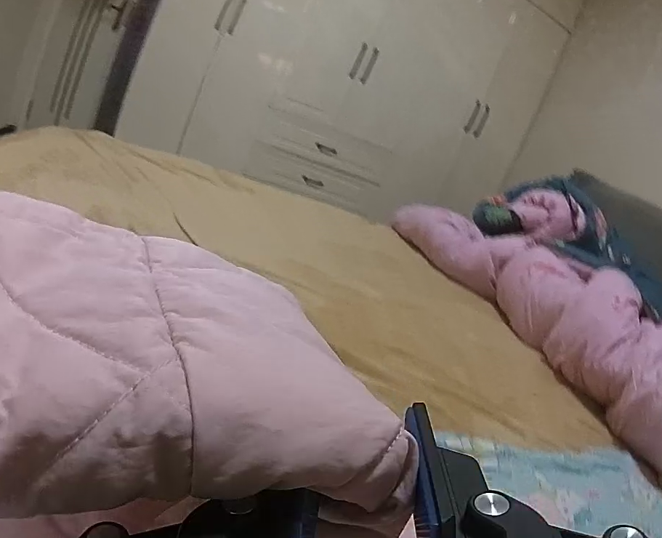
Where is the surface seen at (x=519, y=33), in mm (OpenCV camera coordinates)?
(1162, -1536, 2392)

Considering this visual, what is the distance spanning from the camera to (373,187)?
2664 mm

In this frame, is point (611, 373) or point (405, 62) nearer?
point (611, 373)

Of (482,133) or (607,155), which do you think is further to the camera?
(482,133)

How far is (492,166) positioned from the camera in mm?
2744

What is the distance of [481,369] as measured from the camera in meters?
0.82

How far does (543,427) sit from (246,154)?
7.031 ft

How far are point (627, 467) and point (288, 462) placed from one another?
0.85 meters

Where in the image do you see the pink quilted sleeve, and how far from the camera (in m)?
(73,349), 0.066 m

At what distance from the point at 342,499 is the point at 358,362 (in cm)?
58.6

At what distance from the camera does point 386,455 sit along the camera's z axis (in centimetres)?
8.0

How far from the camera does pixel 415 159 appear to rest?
8.654 ft

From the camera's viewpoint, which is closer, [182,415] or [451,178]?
[182,415]

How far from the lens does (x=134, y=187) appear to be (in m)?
1.03

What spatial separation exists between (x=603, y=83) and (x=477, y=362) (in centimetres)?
222.3

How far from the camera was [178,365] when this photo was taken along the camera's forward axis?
0.07 metres

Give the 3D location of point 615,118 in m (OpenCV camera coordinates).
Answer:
(1.524, -0.864, 1.986)

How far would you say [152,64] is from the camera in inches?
82.92
